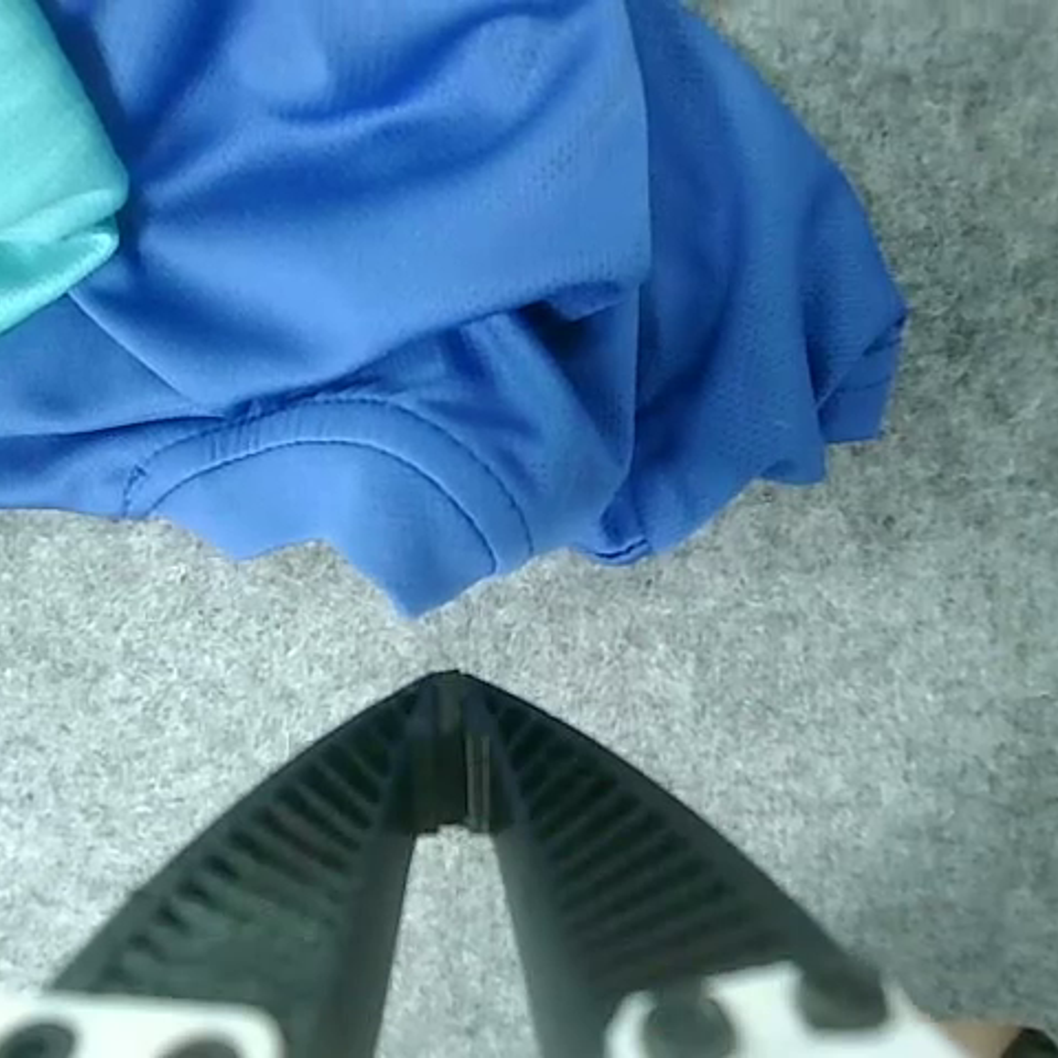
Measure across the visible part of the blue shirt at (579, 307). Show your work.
Physical size ≈ 15.3 cm
Endpoints: (51, 307), (904, 307)
Size in the image = 904 - 51 = 853 px
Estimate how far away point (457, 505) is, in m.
0.147
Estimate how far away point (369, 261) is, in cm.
15.4
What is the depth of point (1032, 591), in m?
0.189
